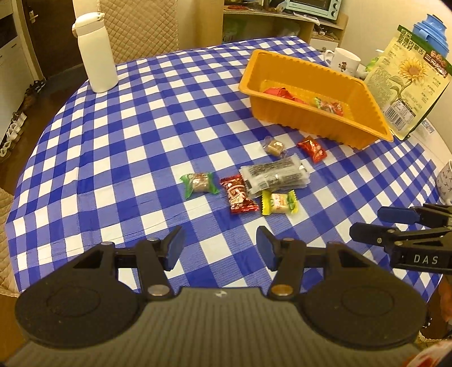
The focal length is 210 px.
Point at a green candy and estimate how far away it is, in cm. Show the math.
Location: (199, 183)
Edges: (184, 187), (213, 181)
Size in pixels = √((213 - 184)² + (187 - 181)²) = 30 px
True size ≈ 3.7 cm
Distance from the camera = focal length × true size / size in pixels = 210 × 3.7 / 30 = 25.9 cm
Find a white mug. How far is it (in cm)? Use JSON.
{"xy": [343, 61], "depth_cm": 44.0}
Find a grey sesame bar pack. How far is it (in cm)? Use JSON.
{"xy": [275, 176], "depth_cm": 25.6}
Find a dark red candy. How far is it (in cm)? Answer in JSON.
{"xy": [239, 195], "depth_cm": 24.5}
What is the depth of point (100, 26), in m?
0.285
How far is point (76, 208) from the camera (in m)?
0.226
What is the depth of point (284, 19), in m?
1.063
